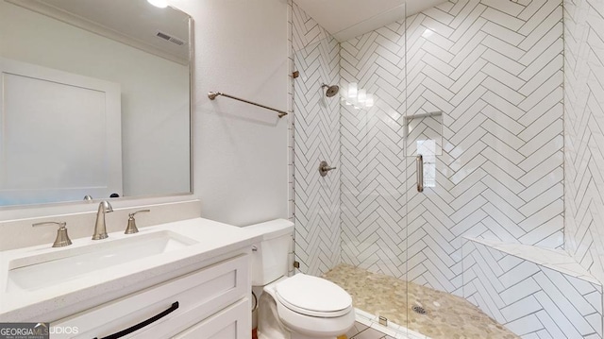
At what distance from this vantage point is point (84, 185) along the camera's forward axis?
0.95 meters

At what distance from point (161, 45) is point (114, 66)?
0.27 meters

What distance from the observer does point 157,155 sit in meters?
1.18

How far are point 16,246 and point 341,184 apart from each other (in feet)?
7.12

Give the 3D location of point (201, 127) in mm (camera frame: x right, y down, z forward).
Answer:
(-579, -245, 1343)

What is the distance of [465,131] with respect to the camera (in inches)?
78.6

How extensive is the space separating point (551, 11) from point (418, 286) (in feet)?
7.75

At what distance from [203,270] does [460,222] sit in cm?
210

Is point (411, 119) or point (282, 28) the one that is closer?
point (282, 28)

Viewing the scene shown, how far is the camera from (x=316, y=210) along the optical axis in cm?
221

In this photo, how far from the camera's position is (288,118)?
1.93 m

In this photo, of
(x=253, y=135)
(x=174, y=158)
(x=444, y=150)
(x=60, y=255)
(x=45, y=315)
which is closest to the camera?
(x=45, y=315)

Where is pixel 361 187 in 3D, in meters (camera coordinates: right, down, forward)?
(0.62, 0.18, 2.40)

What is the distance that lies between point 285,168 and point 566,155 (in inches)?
78.8

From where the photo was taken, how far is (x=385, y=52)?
2.32 meters

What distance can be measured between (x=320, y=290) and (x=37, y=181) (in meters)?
1.30

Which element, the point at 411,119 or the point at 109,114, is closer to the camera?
the point at 109,114

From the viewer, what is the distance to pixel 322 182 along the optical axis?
227 centimetres

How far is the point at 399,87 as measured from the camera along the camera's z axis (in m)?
2.22

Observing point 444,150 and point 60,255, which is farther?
point 444,150

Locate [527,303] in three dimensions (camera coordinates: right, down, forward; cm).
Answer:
(149, 89, 155)

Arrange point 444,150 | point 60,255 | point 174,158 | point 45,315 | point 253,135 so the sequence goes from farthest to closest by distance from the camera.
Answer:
point 444,150, point 253,135, point 174,158, point 60,255, point 45,315

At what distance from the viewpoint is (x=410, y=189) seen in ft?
7.26
